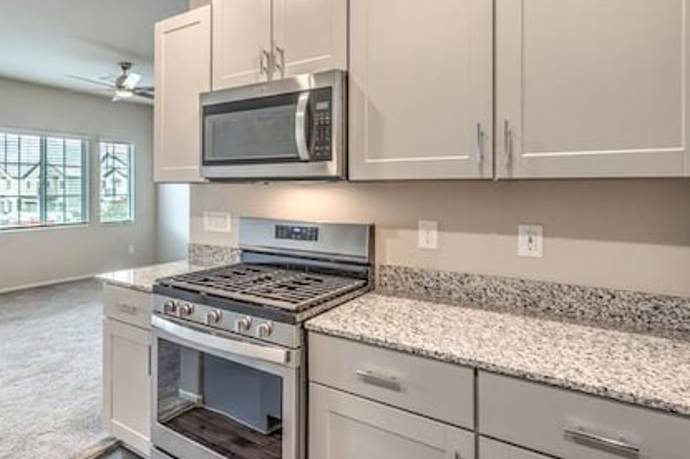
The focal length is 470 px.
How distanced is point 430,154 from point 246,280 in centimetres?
93

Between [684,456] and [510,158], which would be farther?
[510,158]

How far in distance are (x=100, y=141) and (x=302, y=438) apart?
6.28m

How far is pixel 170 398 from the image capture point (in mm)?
1981

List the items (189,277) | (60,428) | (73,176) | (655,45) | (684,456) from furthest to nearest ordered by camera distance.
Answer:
1. (73,176)
2. (60,428)
3. (189,277)
4. (655,45)
5. (684,456)

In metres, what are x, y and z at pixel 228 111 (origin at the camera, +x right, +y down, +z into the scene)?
(-0.53, -0.53, 2.03)

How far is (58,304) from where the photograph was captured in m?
5.02

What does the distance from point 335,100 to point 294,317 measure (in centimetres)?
83

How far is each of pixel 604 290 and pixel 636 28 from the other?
0.85 metres

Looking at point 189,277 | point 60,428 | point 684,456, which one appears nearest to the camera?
point 684,456

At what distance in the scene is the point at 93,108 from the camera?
20.9 ft

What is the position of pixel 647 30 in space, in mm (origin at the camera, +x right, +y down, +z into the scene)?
(825, -557, 1415)

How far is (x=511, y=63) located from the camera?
1.57 meters

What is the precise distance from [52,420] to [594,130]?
3022 millimetres

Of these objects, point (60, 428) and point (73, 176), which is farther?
point (73, 176)

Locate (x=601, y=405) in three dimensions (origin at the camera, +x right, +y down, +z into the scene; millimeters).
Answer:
(598, 415, 1262)

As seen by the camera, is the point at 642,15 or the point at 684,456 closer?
the point at 684,456

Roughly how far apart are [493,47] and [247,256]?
1.49 meters

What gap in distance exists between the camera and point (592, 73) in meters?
1.49

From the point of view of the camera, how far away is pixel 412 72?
172 cm

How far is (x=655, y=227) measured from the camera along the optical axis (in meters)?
1.72

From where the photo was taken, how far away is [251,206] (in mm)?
2543

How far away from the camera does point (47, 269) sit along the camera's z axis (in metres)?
5.84
